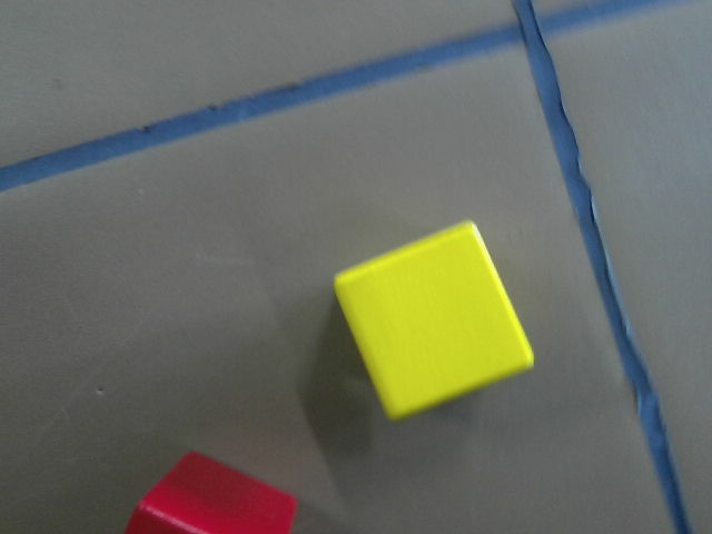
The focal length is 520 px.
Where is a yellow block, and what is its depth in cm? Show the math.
Position in the image: (438, 334)
Opposite edges: (403, 247), (462, 392)
Size in the image = √((462 - 403)² + (392 - 247)²) = 157 px
Physical size ≈ 4.8 cm
Distance from the camera = focal length · physical size / size in the image = 520 · 4.8 / 157 = 15.9 cm
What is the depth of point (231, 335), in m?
0.211
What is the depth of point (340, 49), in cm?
21.3
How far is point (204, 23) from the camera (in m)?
0.214
